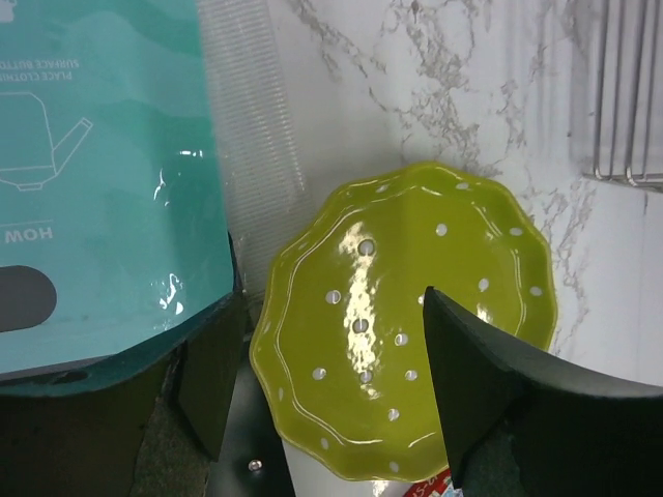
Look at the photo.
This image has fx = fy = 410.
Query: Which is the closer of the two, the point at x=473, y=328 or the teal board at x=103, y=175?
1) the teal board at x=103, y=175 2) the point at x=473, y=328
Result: 2
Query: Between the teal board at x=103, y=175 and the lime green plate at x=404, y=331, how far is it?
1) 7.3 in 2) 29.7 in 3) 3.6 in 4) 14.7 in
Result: 1
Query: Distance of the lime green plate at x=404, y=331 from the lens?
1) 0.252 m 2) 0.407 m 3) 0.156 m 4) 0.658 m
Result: 1
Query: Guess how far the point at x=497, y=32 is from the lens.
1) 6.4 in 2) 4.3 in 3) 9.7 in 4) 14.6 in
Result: 3
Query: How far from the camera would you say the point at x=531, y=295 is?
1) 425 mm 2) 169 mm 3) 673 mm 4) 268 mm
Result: 4
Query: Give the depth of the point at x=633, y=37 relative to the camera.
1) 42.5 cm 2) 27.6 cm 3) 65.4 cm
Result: 2
